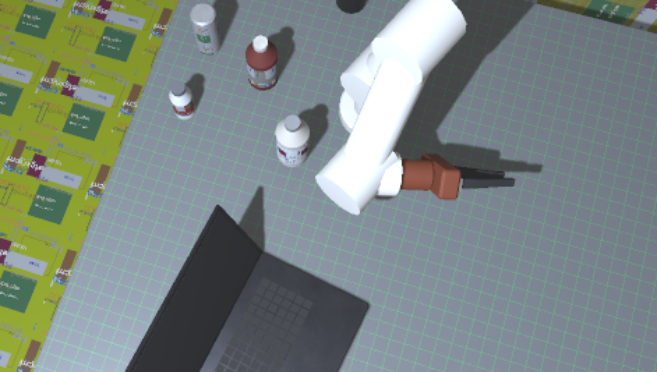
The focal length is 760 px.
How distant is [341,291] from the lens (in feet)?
4.95

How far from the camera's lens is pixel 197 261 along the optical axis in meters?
1.33

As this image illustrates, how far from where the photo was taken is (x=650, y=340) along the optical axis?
1.52 metres

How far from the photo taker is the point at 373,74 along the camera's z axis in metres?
1.41

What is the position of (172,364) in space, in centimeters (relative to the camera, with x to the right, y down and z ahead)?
(-28.3, 32.3, 135.3)

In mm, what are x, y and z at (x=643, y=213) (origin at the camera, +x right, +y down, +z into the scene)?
(630, 58, 1599)

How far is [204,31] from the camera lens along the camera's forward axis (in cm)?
157.0

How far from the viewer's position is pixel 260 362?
4.779 ft

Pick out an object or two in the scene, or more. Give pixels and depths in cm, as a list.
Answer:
- bottle [262,63]: 154.6 cm

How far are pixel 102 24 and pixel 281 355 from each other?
1727 millimetres

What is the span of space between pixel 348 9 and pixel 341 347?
2.412ft

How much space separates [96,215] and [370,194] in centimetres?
58.7

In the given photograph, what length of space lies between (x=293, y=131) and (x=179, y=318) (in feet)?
1.36

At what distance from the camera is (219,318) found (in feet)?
4.77

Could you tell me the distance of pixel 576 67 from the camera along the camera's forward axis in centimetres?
169.6
